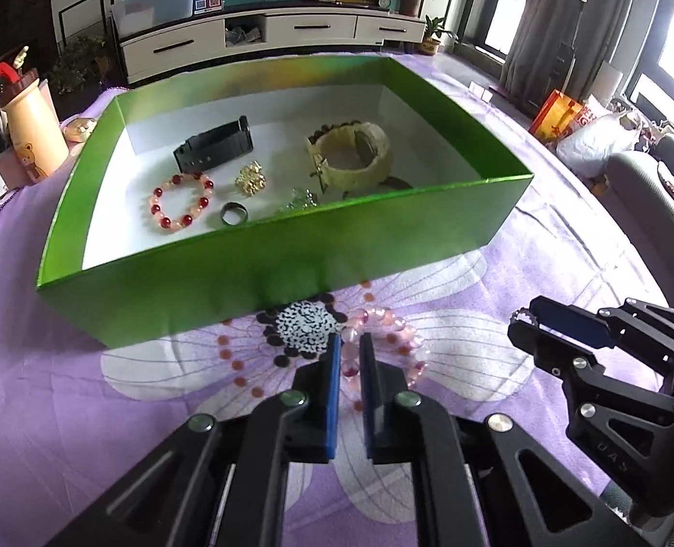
foreground pick, pixel (212, 200) vs pixel (570, 77) = pixel (212, 200)
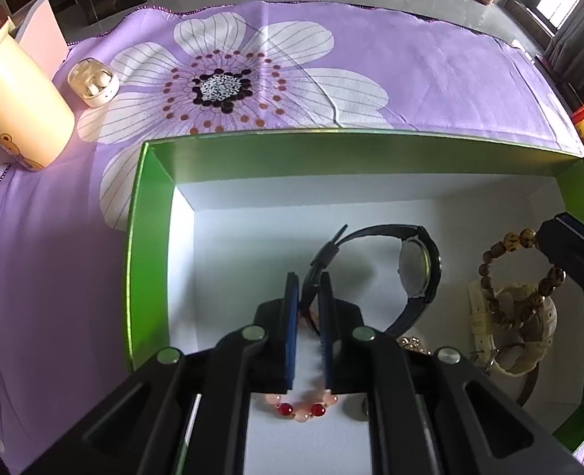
foreground pick, pixel (165, 335) vs pixel (155, 359) = pixel (155, 359)
